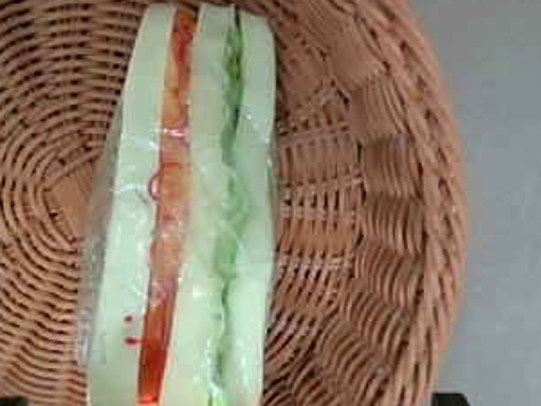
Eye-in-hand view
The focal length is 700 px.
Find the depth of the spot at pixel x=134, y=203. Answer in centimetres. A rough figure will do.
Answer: 21 cm
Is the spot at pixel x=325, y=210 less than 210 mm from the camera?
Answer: No
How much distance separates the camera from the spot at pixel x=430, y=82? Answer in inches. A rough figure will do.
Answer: 9 in
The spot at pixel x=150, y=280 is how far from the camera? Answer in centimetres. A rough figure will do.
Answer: 20 cm
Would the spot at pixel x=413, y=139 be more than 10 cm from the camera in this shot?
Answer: Yes
